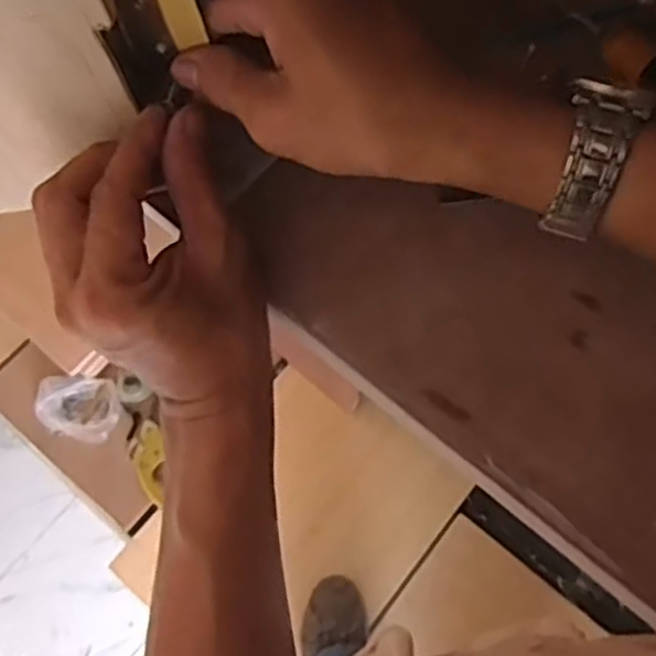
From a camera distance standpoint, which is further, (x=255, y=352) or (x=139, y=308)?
(x=255, y=352)

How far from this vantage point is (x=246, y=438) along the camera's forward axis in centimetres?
35.6

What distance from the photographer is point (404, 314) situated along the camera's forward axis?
0.365m

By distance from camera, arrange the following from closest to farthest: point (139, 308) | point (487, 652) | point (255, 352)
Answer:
point (139, 308)
point (255, 352)
point (487, 652)

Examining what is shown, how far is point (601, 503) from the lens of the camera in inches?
13.20

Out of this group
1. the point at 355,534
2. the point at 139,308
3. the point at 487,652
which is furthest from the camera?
the point at 355,534

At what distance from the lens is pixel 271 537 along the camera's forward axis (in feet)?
1.229

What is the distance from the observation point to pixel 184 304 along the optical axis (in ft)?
1.071

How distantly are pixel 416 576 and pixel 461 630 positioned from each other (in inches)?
3.98

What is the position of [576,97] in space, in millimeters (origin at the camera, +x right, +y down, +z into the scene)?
(85, -79, 272)

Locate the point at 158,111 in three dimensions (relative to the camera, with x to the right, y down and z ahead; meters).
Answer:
(-0.071, -0.091, 0.332)

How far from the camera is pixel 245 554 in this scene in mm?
359

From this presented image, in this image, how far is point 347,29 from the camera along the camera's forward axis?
272 millimetres

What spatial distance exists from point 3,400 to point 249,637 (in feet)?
3.645

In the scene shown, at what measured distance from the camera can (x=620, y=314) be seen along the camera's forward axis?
0.360m

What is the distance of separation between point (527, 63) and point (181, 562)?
0.967ft

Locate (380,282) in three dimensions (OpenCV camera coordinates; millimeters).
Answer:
(24, -21, 368)

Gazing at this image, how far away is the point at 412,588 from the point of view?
1.249 m

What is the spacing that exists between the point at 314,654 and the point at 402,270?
3.107 feet

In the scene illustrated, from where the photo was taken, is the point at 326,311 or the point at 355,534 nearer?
the point at 326,311

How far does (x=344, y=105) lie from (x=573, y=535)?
194 mm

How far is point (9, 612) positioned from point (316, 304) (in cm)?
178.7
